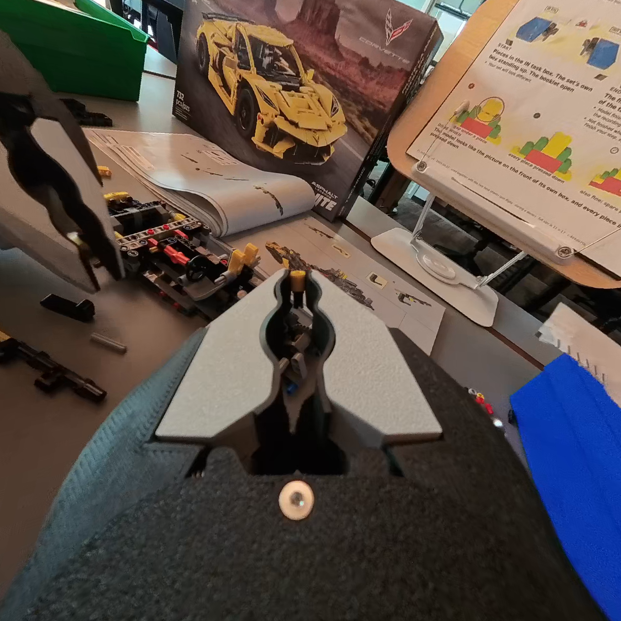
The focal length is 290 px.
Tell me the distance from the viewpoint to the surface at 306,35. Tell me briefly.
The depth is 375 mm.
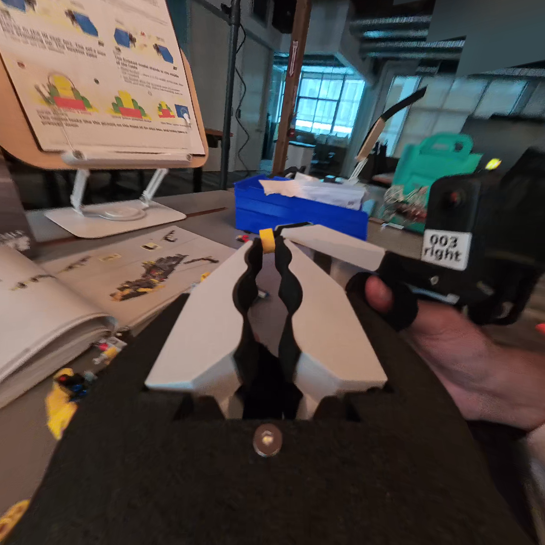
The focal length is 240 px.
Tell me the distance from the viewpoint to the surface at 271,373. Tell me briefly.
The depth is 218 mm.
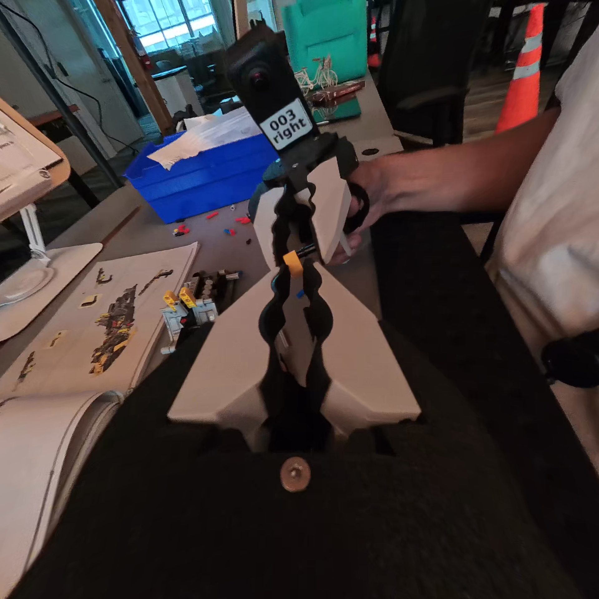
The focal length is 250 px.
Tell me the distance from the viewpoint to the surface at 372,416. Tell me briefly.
The depth is 64 mm.
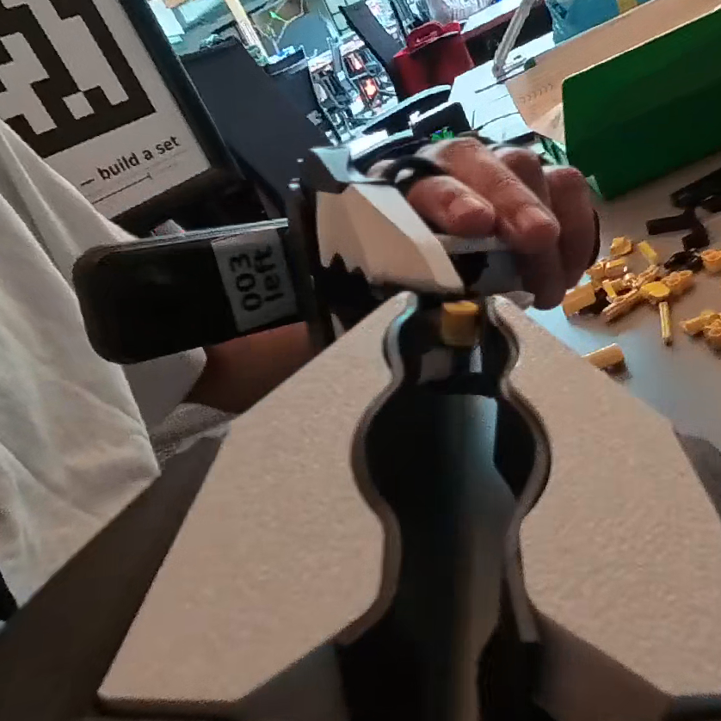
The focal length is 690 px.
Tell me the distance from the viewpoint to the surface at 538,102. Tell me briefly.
The depth is 674 mm.
